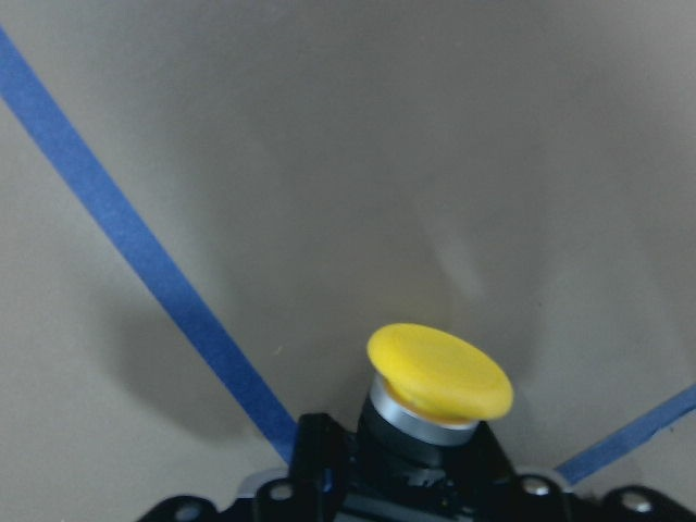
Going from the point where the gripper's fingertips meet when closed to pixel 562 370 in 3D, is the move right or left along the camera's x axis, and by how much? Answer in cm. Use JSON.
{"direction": "right", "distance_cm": 5.4}

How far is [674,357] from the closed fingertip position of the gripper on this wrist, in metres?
0.10

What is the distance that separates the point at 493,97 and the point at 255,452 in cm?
12.4

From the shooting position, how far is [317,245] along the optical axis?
5.53 inches

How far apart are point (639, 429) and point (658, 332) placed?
0.03 metres

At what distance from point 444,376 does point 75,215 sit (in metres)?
0.10

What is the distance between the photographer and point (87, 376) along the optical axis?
0.14 m

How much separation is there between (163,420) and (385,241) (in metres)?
0.08

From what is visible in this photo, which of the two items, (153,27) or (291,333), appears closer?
(153,27)

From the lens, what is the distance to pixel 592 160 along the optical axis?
0.14 metres

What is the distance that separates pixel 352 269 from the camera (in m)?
0.14

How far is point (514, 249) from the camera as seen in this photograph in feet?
0.48

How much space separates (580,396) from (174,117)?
0.15 metres

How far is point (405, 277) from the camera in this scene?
0.15 m

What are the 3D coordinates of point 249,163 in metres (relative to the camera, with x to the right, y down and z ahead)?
(-0.027, -0.026, 0.133)

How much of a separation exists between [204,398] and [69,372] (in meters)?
0.04

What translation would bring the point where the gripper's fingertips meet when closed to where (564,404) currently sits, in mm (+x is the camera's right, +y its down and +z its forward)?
(56, -12, 2)

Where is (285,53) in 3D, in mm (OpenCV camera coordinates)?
(-17, -53, 128)

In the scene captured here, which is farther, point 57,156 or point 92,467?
point 92,467

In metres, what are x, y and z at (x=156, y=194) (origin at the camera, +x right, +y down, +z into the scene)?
(-0.051, -0.018, 0.132)

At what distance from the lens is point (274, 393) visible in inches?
5.89

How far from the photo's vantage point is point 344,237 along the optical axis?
0.14m

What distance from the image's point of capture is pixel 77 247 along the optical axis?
0.437 ft

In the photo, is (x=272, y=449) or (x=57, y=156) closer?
(x=57, y=156)
